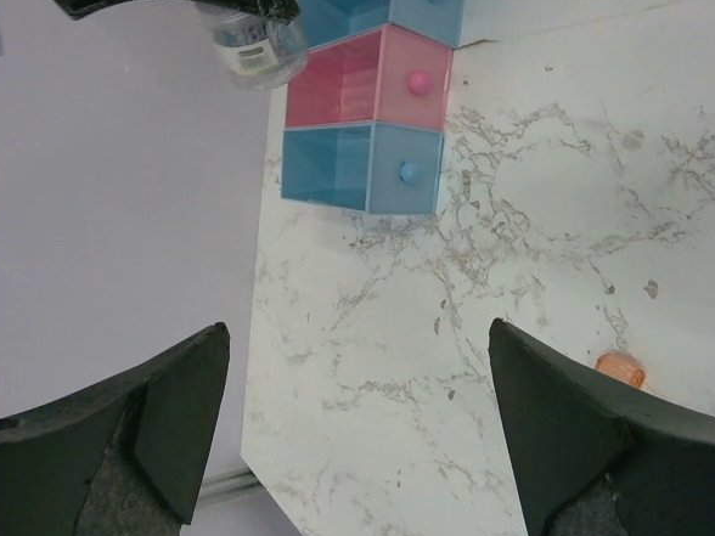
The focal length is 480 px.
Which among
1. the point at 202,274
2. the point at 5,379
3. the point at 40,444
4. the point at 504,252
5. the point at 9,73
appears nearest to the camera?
the point at 40,444

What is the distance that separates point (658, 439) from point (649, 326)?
0.860ft

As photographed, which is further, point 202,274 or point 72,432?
point 202,274

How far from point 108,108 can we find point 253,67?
0.396m

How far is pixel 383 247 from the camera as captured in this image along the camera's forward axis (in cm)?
49.0

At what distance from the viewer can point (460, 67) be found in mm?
407

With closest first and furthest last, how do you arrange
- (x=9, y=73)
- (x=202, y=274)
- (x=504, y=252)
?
(x=504, y=252) → (x=9, y=73) → (x=202, y=274)

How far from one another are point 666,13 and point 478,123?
0.474 ft

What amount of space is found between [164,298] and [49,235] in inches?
6.43

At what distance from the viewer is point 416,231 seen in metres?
0.450

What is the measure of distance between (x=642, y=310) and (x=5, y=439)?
31.6cm

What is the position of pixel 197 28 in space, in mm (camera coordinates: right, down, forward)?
(-212, -318, 631)

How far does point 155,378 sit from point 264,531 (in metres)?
0.709

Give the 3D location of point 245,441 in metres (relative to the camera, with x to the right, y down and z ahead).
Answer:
(-0.184, 0.284, 0.776)

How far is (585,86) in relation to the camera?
0.318m

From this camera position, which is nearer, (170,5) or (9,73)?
(9,73)

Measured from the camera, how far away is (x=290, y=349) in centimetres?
65.2

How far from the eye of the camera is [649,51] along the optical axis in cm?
28.5

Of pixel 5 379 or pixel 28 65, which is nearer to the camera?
pixel 28 65

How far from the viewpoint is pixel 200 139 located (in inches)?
26.04

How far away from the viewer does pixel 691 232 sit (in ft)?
0.878

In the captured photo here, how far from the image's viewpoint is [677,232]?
273mm

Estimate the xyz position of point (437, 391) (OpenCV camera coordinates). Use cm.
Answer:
(7.2, 11.2, 42.9)
